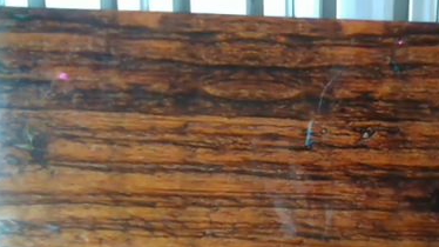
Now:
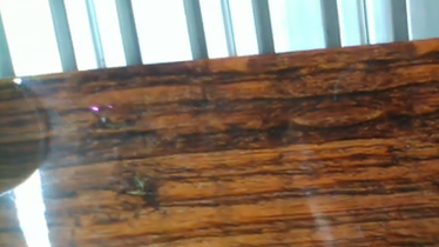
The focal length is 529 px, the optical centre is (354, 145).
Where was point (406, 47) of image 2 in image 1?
[332, 25]
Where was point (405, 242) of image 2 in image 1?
[310, 234]
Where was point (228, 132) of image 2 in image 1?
[130, 92]
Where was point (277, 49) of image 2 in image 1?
[193, 9]
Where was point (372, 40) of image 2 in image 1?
[297, 14]
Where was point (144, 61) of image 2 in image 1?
[48, 4]
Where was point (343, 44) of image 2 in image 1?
[265, 13]
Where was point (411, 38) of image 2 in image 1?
[338, 17]
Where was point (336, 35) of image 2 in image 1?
[259, 4]
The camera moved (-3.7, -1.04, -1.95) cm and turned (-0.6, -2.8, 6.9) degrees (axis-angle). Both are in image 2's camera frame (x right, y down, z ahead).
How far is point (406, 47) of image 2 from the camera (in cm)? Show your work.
In image 1: (332, 25)
Lens distortion: small
Corrected for the turn = (332, 25) rotated by (0.6, 2.8, -6.9) degrees = (343, 21)
Disparity in x = 343 - 406 = -63 px
Pixels from centre = 343 - 354 = -11 px
Depth = (focal length * move right - pixels from centre * move ahead) / disparity = (529 * (-3.7) - (-11) * (-1.95)) / (-63) = (-1957.3 - 21.45) / (-63) = -1978.75 / (-63) = 31.4 cm
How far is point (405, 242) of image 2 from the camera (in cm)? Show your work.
In image 1: (310, 234)
Lens distortion: small
Corrected for the turn = (310, 234) rotated by (0.6, 2.8, -6.9) degrees = (347, 231)
Disparity in x = 347 - 405 = -58 px
Pixels from centre = 347 - 354 = -7 px
Depth = (focal length * move right - pixels from centre * move ahead) / disparity = (529 * (-3.7) - (-7) * (-1.95)) / (-58) = (-1957.3 - 13.65) / (-58) = -1970.95 / (-58) = 34.0 cm
